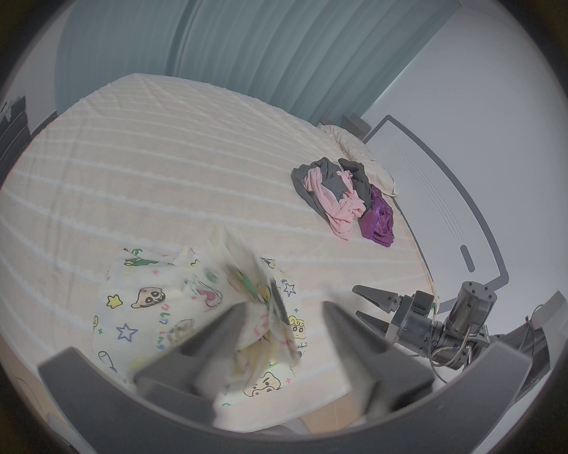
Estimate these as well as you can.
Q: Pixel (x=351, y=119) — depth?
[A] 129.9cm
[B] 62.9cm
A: [A]
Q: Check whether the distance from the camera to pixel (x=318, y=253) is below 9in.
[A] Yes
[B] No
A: [B]
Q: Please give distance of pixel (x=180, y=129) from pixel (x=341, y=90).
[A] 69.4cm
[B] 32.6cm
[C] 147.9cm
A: [C]
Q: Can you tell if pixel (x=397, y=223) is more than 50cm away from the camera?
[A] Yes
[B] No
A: [A]
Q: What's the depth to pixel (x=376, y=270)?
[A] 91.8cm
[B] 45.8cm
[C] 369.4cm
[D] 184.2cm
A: [B]
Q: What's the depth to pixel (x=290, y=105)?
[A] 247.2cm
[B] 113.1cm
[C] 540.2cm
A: [B]
